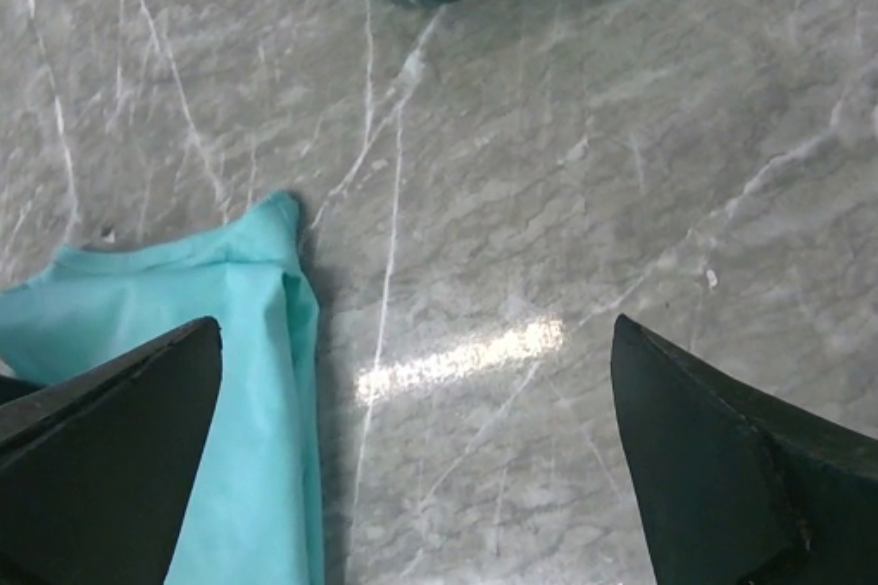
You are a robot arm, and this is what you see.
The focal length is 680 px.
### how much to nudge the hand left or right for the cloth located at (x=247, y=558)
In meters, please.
left 0.087

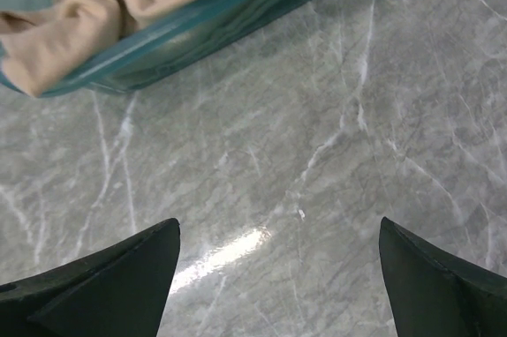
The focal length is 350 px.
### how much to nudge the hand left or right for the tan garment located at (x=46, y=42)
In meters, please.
left 0.158

